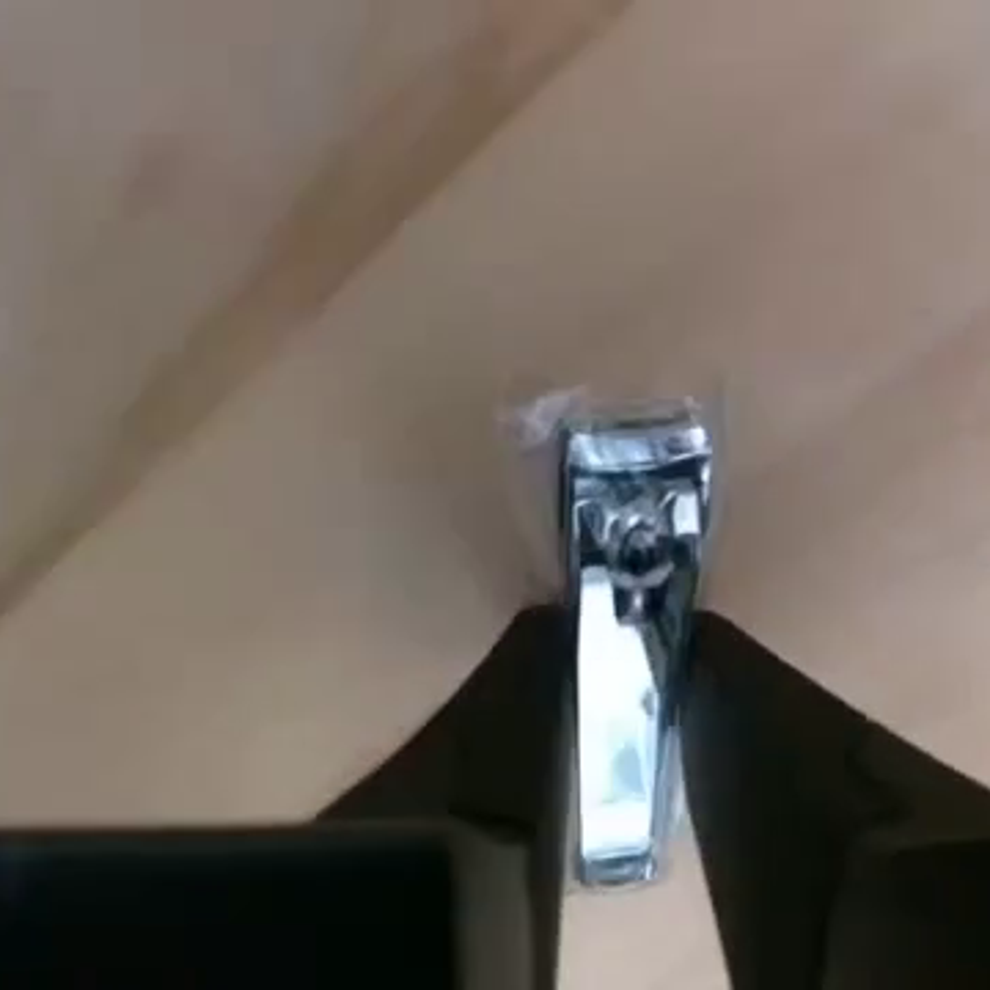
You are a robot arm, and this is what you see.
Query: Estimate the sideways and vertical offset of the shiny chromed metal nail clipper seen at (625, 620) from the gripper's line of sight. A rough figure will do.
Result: left by 1 millimeter / up by 7 millimeters
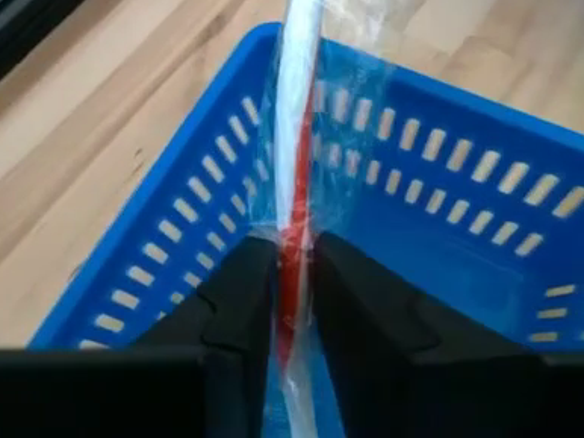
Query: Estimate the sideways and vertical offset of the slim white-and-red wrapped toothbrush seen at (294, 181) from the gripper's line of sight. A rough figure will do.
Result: left by 0 millimeters / up by 17 millimeters
